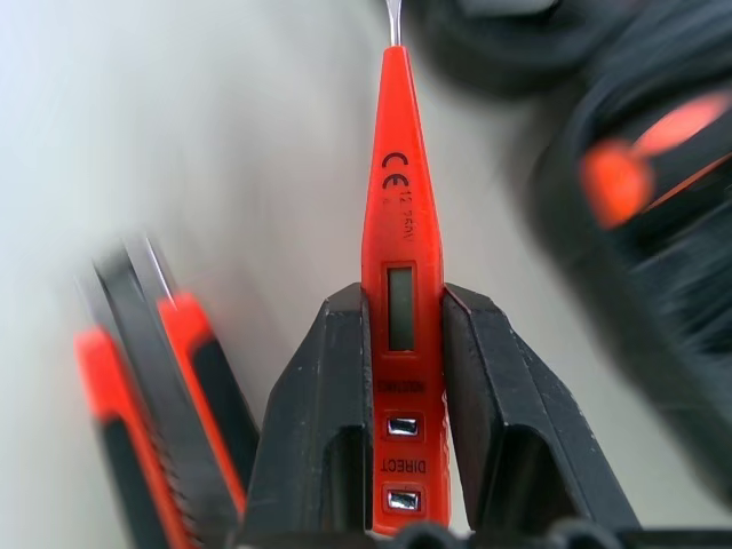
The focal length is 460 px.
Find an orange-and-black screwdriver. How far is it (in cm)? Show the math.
Location: (403, 248)
Edge pixels: (363, 268), (442, 264)
Apparent span = sqrt((442 - 363)^2 + (268 - 264)^2) = 79 px
Physical span: about 1.5 cm
Distance from the camera = focal length * physical span / apparent span = 460 * 1.5 / 79 = 8.7 cm
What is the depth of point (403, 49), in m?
0.10
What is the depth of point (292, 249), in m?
0.14
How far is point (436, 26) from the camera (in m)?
0.13
